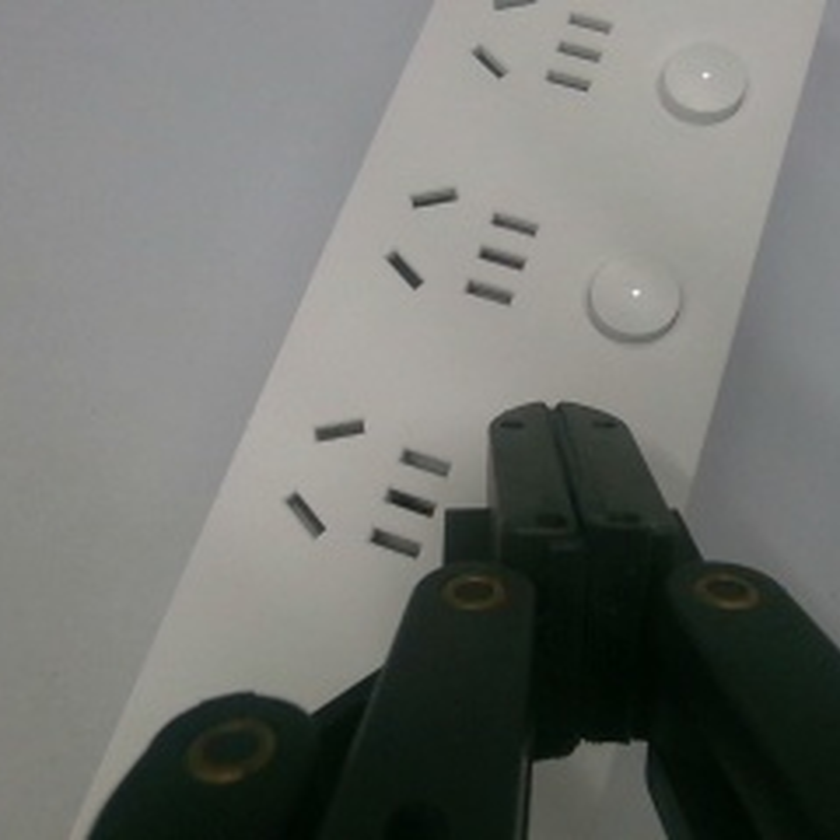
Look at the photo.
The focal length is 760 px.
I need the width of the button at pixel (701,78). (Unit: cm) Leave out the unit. 1.4
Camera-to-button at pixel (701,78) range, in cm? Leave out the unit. 12.9
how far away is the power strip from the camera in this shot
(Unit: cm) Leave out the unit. 12.2
